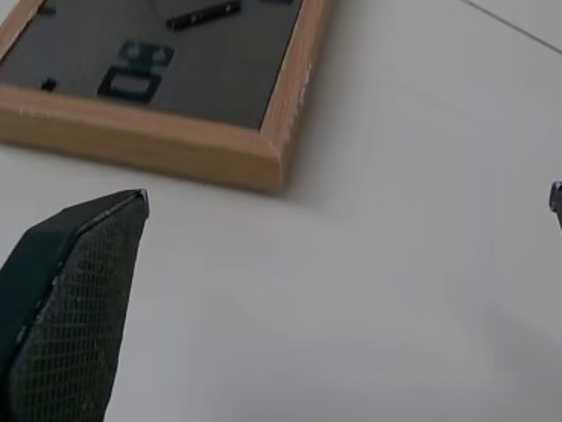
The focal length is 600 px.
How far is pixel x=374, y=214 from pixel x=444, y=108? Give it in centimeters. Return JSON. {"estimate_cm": 5.3}
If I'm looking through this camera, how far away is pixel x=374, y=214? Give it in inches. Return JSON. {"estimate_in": 7.4}
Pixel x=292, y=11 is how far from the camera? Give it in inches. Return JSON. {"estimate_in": 8.1}
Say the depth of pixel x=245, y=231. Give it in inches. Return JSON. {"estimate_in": 7.3}
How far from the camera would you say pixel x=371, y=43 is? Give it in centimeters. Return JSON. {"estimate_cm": 23.0}
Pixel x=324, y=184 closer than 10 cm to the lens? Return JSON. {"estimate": false}
